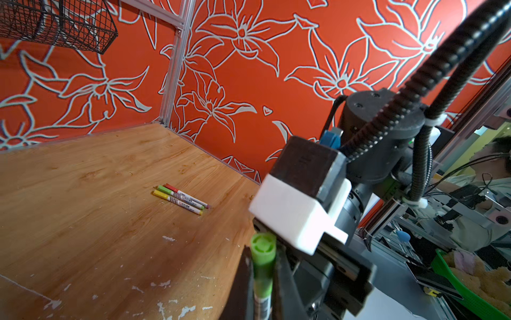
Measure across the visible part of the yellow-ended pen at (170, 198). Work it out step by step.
True size ≈ 14.2 cm
Opposite edges: (153, 191), (202, 213)
Size in pixels = √((202 - 153)² + (213 - 191)²) = 54 px
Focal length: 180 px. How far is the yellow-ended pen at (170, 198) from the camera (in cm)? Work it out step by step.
Depth = focal length · true size / size in pixels = 180 · 14.2 / 54 = 47.3 cm
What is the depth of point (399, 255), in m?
0.756
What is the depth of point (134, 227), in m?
0.395
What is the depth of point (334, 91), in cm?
64.0
